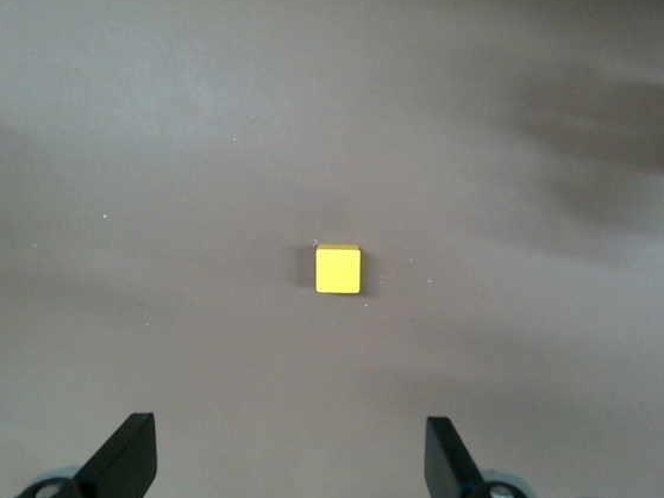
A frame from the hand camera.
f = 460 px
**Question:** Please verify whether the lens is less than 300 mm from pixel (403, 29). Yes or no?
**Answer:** no

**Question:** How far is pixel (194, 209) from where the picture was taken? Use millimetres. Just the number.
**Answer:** 567

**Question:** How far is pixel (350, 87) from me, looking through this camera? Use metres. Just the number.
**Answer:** 0.541

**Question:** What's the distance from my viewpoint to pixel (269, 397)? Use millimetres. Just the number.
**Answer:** 596

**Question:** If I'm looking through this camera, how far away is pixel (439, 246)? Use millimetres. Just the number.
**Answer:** 561

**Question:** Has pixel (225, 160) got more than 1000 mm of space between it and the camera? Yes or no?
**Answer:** no

